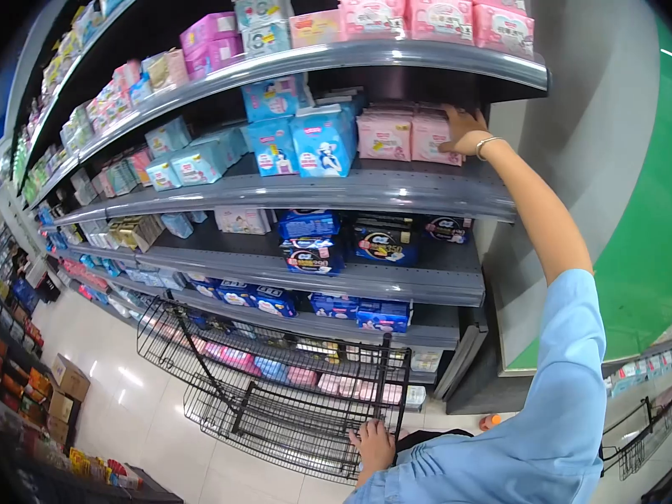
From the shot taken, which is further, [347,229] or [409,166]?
[347,229]

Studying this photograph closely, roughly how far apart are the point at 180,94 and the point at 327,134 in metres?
0.29

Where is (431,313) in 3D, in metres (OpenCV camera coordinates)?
(0.298, 0.191, 0.754)

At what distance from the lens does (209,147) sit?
0.49 m

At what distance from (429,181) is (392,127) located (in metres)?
0.12

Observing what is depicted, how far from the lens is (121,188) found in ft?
2.16

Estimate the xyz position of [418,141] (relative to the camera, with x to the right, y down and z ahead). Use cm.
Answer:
(15.3, -21.1, 43.7)

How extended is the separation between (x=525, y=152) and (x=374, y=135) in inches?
19.15

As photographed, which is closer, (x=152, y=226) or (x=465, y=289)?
(x=465, y=289)

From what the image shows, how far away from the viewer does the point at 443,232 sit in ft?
2.06

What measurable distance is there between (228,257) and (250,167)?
281mm

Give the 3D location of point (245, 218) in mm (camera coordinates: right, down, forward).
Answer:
(-270, -100, 737)

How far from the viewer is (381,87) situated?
4.135 feet

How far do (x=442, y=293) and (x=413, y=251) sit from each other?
12.6 centimetres

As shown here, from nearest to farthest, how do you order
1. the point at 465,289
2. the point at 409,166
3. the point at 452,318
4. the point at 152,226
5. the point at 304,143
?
the point at 304,143
the point at 409,166
the point at 465,289
the point at 452,318
the point at 152,226

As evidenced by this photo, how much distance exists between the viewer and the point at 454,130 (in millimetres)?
382

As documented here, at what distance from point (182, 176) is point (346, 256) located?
455 millimetres

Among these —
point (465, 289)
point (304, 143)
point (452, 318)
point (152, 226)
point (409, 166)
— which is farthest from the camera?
point (152, 226)

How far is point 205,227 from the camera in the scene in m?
0.91

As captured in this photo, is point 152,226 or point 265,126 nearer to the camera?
point 265,126

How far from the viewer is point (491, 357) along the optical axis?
2.635 feet

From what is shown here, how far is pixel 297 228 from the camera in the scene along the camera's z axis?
1.826 ft

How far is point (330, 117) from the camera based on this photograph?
0.38 m
